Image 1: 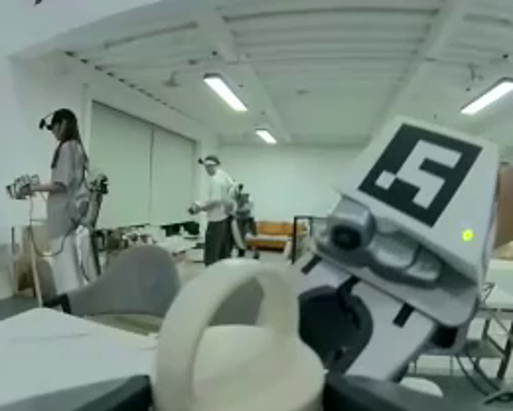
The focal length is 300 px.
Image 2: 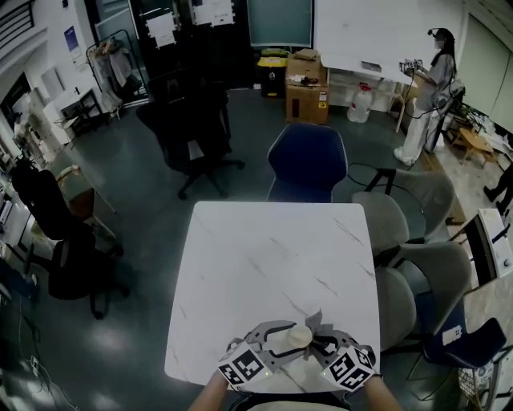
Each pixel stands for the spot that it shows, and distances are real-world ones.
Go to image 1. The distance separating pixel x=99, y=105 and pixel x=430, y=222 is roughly 4.28 meters.
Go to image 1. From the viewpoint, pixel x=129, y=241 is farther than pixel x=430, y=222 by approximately 3.78 meters.
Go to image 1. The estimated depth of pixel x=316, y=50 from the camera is 2.96 meters.
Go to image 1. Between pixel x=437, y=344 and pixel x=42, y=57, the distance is 3.77 meters.
